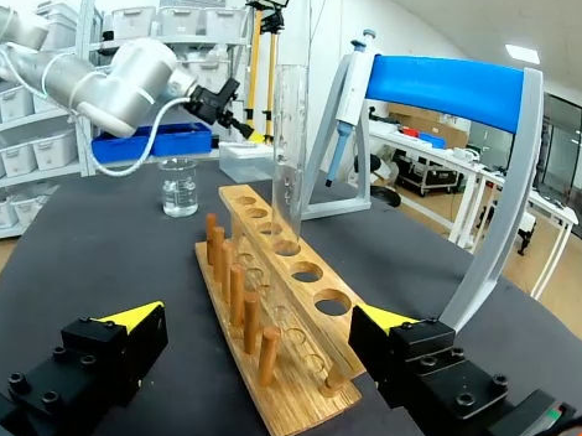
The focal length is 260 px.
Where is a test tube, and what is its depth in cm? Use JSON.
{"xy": [292, 77], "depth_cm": 13.2}
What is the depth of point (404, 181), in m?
3.02
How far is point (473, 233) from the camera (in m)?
2.06
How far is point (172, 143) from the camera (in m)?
1.63
